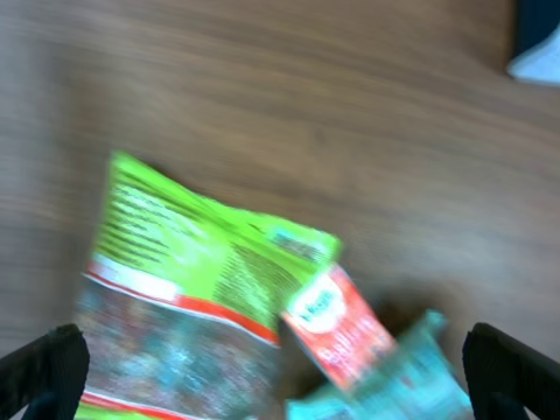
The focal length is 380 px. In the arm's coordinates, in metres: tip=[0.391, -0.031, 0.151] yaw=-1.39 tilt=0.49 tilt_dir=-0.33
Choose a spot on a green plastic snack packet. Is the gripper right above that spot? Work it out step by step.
Green plastic snack packet: pixel (200, 267)
Spot straight below the gripper: (220, 264)
Offset right in the image: about -0.012 m
Offset up in the image: about -0.002 m
Image right, in the arm's axes = (cos(yaw), sin(yaw)) = (cos(-1.39), sin(-1.39)) = (0.180, -0.984)
Image up, in the arm's axes = (-sin(yaw), cos(yaw)) = (0.984, 0.180)
Move = offset right * image right + offset up * image up = -0.012 * (0.180, -0.984) + (-0.002) * (0.984, 0.180) = (-0.004, 0.011) m
New position = tip + move = (0.391, -0.031) + (-0.004, 0.011) = (0.387, -0.020) m
Distance to move = sqrt((-0.004)^2 + 0.011^2) = 0.012 m
Lined up (within 0.02 m)? 0.012 < 0.02, so yes
